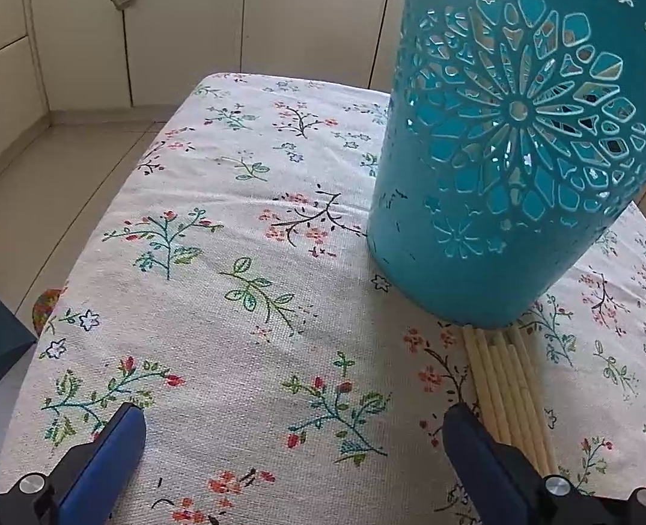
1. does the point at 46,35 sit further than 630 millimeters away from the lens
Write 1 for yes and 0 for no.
1
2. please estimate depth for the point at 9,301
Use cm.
Roughly 58.0 centimeters.
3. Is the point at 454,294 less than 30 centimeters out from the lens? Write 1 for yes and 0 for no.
1
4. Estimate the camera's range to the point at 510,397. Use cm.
Roughly 13.9 centimeters.
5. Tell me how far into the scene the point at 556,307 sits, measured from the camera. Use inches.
Roughly 7.3 inches.
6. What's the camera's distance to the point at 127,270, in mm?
Roughly 150 millimeters.
